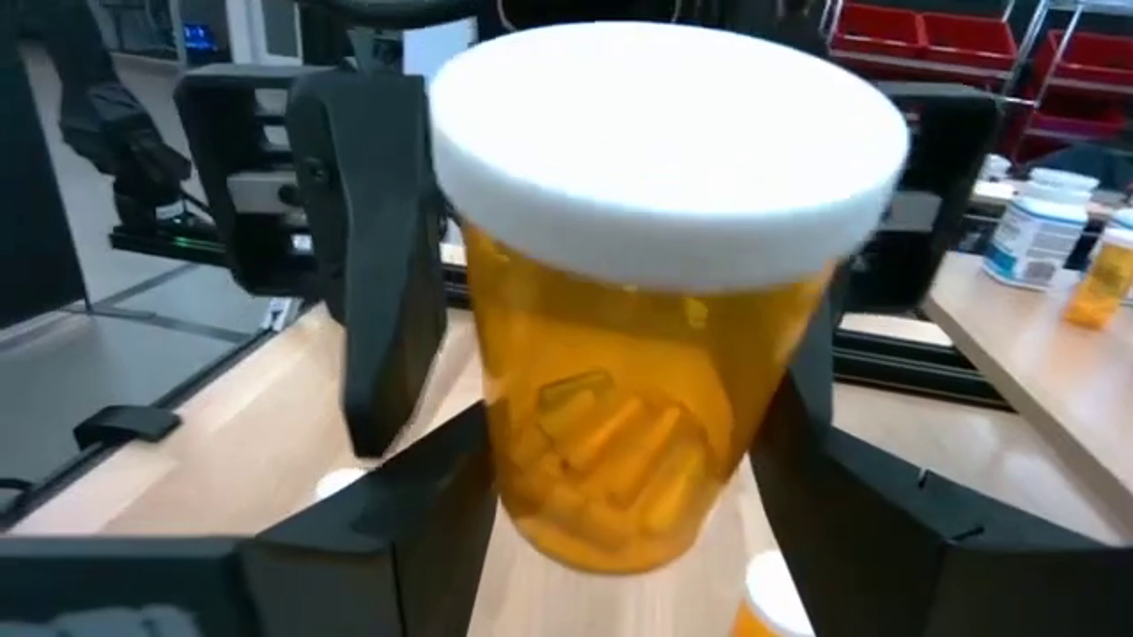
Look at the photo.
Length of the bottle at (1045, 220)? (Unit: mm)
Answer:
Around 74 millimeters, longest side.
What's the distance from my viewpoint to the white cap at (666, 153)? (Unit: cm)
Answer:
5.6 centimeters from the camera.
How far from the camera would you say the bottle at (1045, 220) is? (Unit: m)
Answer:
It's 0.406 meters away.
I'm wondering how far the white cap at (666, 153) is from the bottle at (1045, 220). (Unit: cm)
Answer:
Around 48.6 centimeters, point to point.
